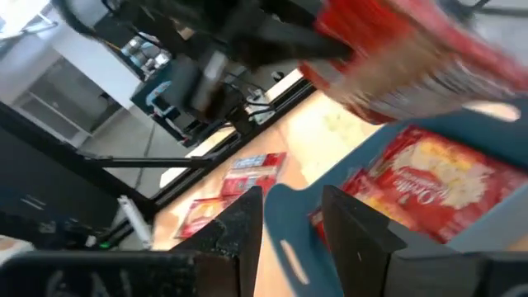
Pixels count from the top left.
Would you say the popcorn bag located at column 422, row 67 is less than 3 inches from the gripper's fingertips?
No

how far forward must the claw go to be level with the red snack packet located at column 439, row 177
Something like 16.8 centimeters.

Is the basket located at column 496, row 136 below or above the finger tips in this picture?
The basket located at column 496, row 136 appears above the finger tips in the picture.

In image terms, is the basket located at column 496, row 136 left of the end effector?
No

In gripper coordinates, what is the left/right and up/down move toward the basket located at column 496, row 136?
Aligning the claw with the basket located at column 496, row 136 in the tool frame takes 23.8 centimeters to the right and 3.0 centimeters down.

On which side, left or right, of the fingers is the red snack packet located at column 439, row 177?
Should be right.

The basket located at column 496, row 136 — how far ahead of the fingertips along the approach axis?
17.6 centimeters from the fingertips.

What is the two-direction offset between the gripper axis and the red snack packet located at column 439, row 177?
It's 18.2 centimeters to the right and 7.5 centimeters down in the gripper's frame.

